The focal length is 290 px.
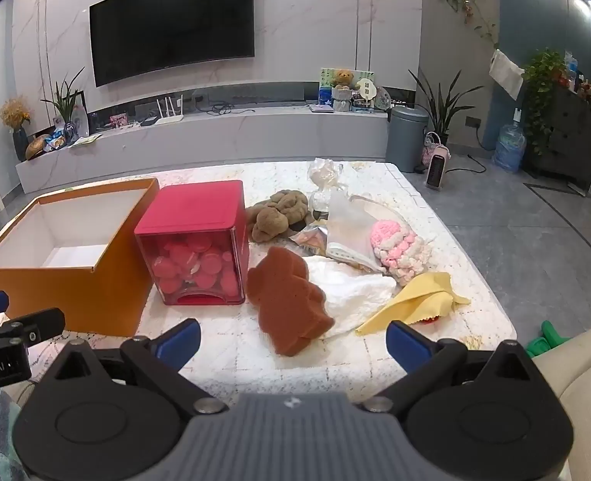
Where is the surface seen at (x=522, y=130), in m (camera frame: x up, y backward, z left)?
(0.990, -1.793, -1.973)

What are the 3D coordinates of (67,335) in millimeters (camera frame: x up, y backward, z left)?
(-125, -285, 312)

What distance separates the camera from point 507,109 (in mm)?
1844

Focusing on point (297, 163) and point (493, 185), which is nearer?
point (297, 163)

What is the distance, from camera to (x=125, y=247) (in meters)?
0.30

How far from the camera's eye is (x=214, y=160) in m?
1.83

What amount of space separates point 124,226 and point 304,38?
186.6 centimetres

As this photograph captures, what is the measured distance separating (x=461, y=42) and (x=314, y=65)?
119.7 cm

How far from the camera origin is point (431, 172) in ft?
4.84

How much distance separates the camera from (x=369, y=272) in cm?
37.5

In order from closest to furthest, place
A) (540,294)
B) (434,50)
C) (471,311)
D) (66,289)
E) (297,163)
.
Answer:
(66,289), (471,311), (297,163), (540,294), (434,50)

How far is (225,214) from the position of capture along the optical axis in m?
0.30

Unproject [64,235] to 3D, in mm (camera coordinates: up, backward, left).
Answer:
(16, -434, 455)

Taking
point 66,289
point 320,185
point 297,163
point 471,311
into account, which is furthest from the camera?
point 297,163

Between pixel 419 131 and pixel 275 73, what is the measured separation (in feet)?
3.35

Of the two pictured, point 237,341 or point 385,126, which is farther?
point 385,126

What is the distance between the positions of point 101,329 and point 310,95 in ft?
6.54

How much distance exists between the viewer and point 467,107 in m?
1.55

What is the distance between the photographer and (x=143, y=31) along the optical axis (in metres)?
1.33

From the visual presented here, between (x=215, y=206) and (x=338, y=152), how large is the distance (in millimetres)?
1674

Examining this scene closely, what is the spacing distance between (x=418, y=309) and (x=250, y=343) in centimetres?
20.0

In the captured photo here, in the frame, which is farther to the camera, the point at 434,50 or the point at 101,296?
the point at 434,50

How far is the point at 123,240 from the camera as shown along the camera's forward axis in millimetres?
298
